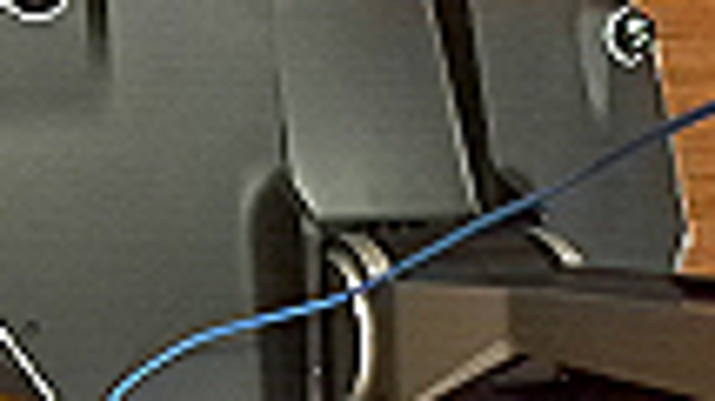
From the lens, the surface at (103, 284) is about 376 mm away.
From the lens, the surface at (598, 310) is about 254 mm away.
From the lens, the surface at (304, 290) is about 391 mm away.
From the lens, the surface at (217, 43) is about 442 mm away.
